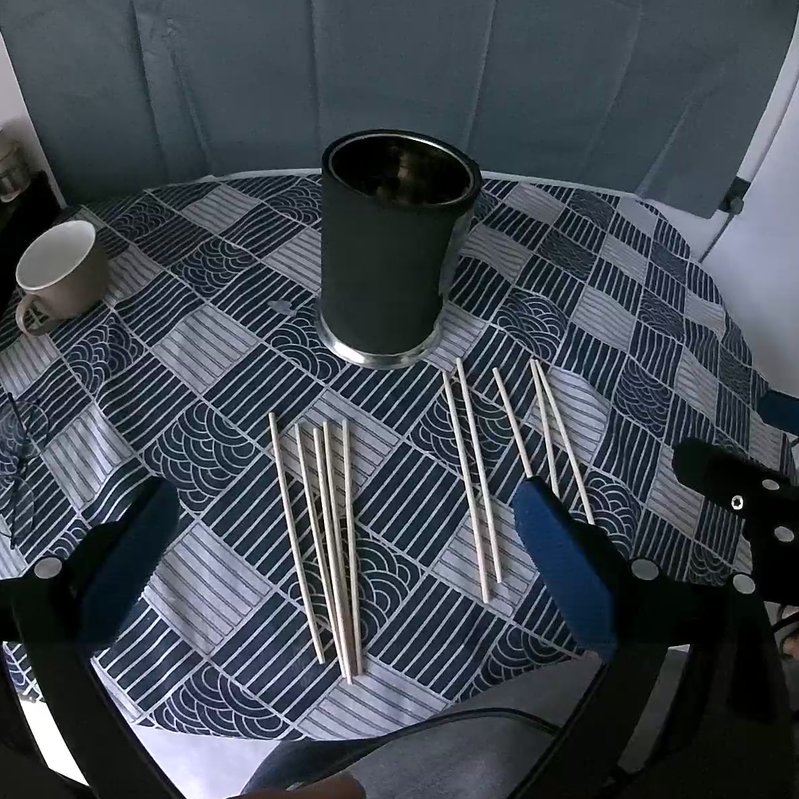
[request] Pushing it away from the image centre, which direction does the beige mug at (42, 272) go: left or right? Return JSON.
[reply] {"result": "left"}
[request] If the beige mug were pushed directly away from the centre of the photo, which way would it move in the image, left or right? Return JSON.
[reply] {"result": "left"}
